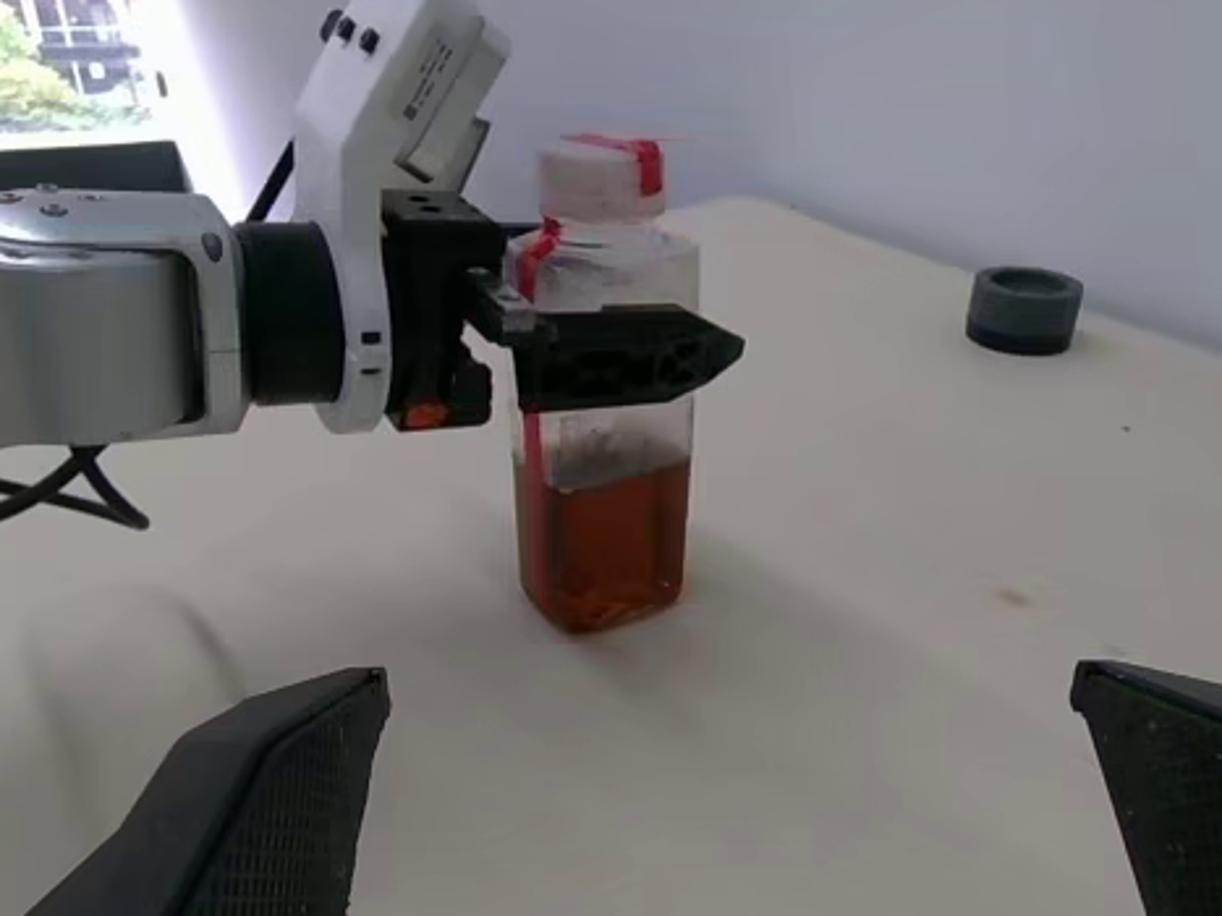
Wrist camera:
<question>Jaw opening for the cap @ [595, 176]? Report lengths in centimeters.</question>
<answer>Looks like 2.4 centimeters.</answer>
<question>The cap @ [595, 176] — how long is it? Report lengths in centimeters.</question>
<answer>It comes to about 3.6 centimeters.</answer>
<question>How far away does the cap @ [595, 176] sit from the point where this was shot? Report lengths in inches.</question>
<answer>Somewhere near 11.7 inches.</answer>
